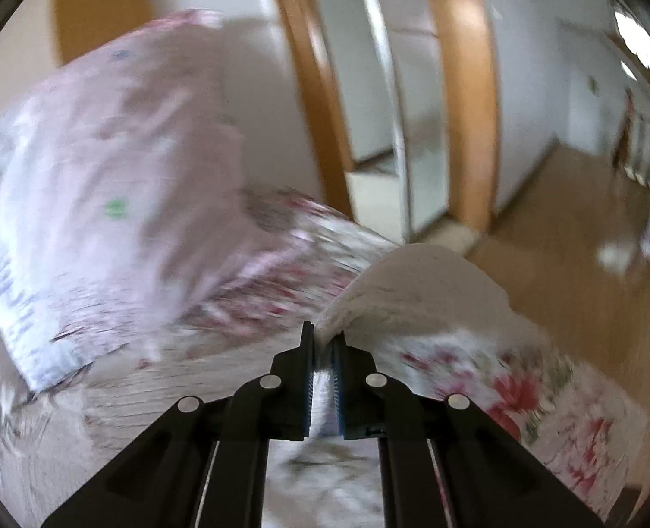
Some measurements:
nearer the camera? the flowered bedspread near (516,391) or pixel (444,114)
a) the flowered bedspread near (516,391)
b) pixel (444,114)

a

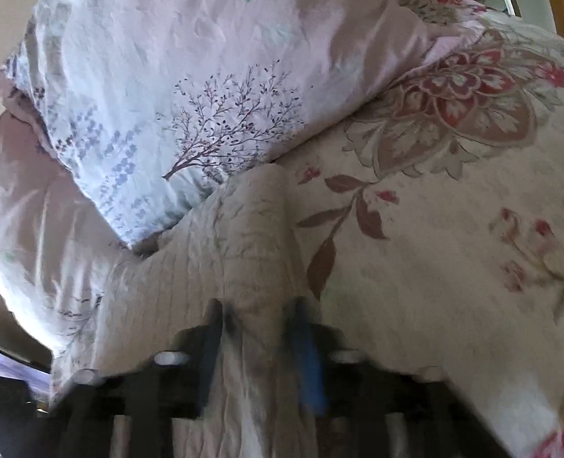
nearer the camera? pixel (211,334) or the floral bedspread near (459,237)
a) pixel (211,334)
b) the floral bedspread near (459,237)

a

